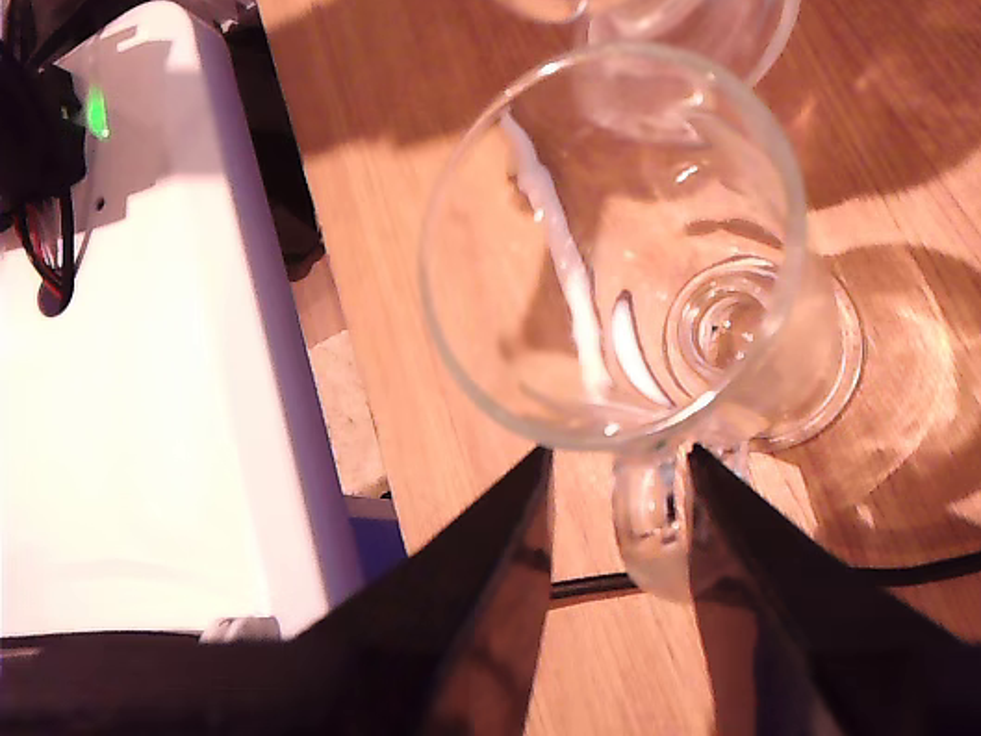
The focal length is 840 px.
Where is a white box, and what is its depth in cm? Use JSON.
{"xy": [169, 329], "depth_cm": 30.6}
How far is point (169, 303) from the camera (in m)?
0.308
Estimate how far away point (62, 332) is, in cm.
32.4
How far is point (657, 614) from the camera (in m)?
0.222
